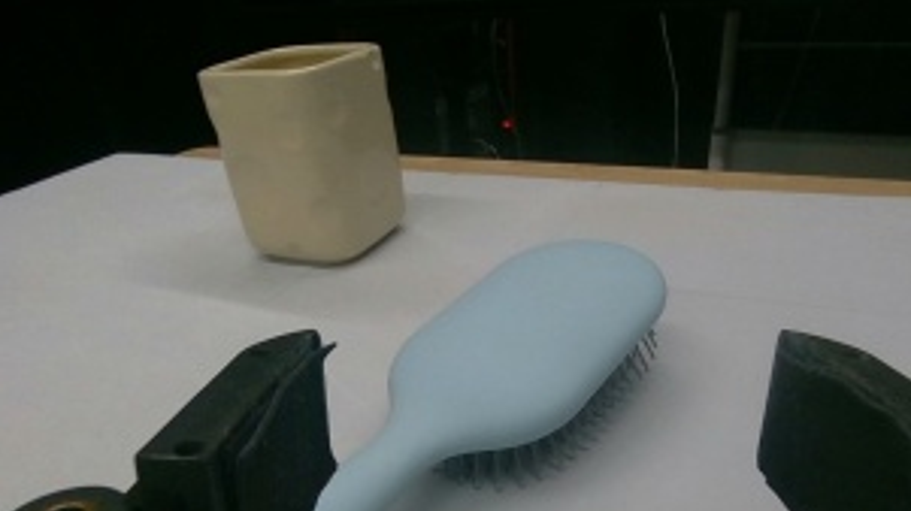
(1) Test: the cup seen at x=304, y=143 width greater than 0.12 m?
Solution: No.
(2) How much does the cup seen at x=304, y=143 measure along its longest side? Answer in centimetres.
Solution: 13.3 cm.
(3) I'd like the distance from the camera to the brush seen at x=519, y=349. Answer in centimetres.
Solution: 21.3 cm.
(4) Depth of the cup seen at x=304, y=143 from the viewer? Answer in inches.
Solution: 13.2 in.
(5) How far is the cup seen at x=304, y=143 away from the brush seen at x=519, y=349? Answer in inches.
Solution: 7.6 in.
